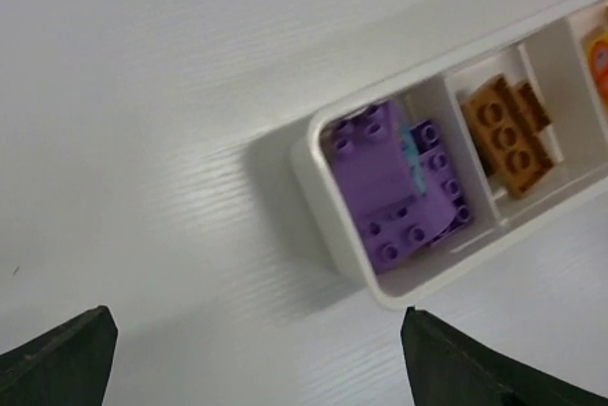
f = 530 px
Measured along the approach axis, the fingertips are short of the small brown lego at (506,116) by 17.0 cm.
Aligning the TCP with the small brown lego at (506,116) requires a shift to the right.
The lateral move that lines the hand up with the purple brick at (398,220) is 6.7 cm right.
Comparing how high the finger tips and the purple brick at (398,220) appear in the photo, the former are lower.
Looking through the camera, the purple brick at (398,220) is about 26.7 cm away.
